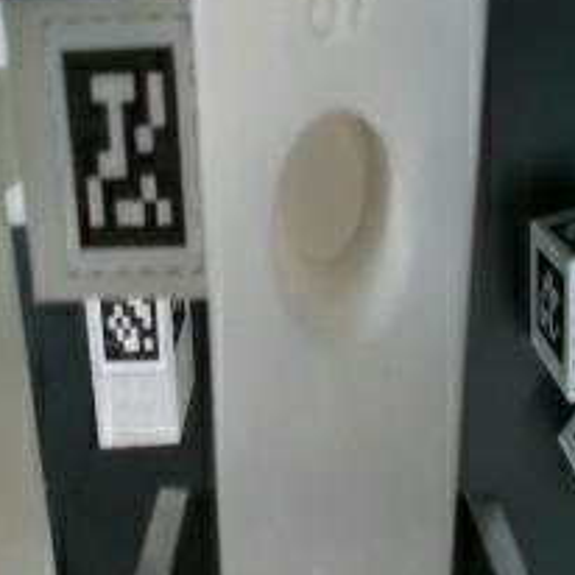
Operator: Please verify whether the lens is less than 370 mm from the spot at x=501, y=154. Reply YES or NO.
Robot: YES
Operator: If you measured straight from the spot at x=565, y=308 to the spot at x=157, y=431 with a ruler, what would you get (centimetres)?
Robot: approximately 14.9 cm
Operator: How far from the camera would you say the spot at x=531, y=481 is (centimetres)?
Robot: approximately 19.8 cm
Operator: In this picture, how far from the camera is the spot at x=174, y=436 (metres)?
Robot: approximately 0.168 m
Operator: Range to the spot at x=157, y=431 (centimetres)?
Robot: approximately 16.8 cm
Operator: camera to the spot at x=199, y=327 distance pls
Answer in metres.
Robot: approximately 0.194 m
